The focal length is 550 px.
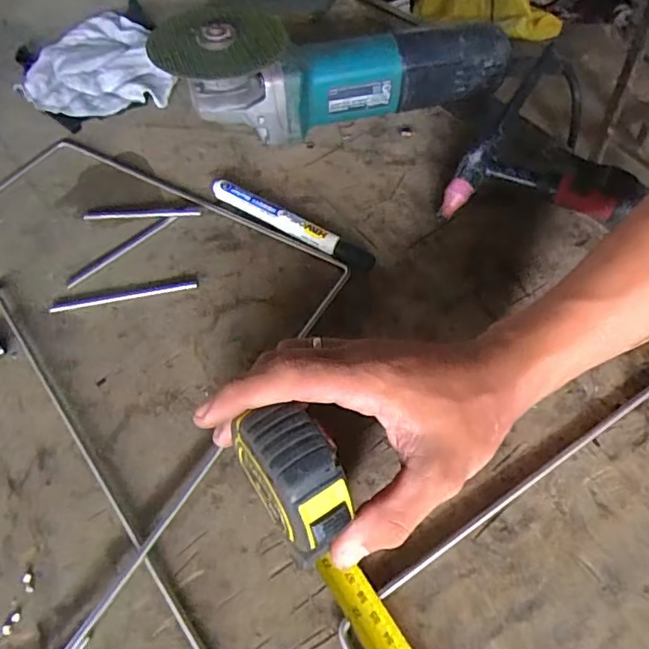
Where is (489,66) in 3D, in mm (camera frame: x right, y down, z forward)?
(137, -215, 454)

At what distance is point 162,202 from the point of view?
1.420ft

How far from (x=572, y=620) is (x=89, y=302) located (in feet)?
1.094

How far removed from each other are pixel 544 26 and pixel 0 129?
200.4 centimetres

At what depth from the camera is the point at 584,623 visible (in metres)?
0.260

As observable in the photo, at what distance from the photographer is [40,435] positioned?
0.323 meters

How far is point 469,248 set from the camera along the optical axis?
1.291 ft

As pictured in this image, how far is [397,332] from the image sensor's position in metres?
0.359

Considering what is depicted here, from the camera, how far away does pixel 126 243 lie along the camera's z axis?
407 mm

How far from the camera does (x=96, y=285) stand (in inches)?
15.12

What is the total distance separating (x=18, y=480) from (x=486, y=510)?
25.6 cm

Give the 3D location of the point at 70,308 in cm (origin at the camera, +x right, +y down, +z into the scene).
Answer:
(-17.3, -1.1, 37.2)

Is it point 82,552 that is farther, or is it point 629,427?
point 629,427

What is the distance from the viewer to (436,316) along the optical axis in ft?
1.192

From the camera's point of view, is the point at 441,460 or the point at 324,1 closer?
the point at 441,460

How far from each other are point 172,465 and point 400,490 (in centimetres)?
13.3

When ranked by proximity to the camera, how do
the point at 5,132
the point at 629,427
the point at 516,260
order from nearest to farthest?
1. the point at 629,427
2. the point at 516,260
3. the point at 5,132

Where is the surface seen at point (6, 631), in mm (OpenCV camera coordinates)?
(-152, 147, 266)

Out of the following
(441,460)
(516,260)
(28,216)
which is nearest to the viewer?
(441,460)

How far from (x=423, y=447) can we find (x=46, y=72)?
0.489 meters

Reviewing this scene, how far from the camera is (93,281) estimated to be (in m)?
0.385

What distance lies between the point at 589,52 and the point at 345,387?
2125 mm

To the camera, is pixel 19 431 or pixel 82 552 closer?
pixel 82 552
